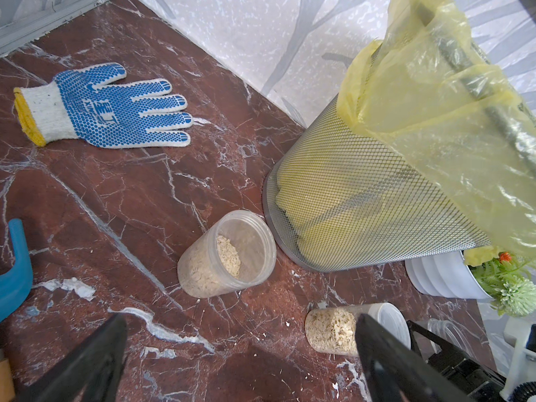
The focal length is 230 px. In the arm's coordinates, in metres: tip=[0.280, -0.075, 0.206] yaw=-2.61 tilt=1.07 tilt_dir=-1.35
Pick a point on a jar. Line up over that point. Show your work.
Jar: at (205, 278)
Spot straight below the gripper: (154, 333)
Gap right in the image: about 0.023 m
Gap up in the image: about 0.042 m
Image right, in the arm's axes = (cos(yaw), sin(yaw)) = (cos(-2.61), sin(-2.61)) = (-0.862, -0.507)
Image up, in the arm's axes = (-sin(yaw), cos(yaw)) = (0.507, -0.862)
Move = gap right * image right + gap up * image up = 0.023 * (-0.862, -0.507) + 0.042 * (0.507, -0.862) = (0.001, -0.048) m
Target = tip + move = (0.280, -0.075) + (0.001, -0.048) = (0.281, -0.123) m
Distance to move = sqrt(0.001^2 + (-0.048)^2) = 0.048 m
Lined up before the move (within 0.02 m)? 0.048 >= 0.02, so no
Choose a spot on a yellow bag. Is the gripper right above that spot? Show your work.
Yellow bag: at (423, 96)
Spot straight below the gripper: (154, 333)
Gap right in the image: about 0.108 m
Gap up in the image: about 0.132 m
Image right, in the arm's axes = (cos(yaw), sin(yaw)) = (cos(-2.61), sin(-2.61)) = (-0.862, -0.507)
Image up, in the arm's axes = (-sin(yaw), cos(yaw)) = (0.507, -0.862)
Move = gap right * image right + gap up * image up = 0.108 * (-0.862, -0.507) + 0.132 * (0.507, -0.862) = (-0.026, -0.169) m
Target = tip + move = (0.280, -0.075) + (-0.026, -0.169) = (0.254, -0.244) m
Distance to move = sqrt((-0.026)^2 + (-0.169)^2) = 0.171 m
Lined up (within 0.02 m)? 0.171 >= 0.02, so no
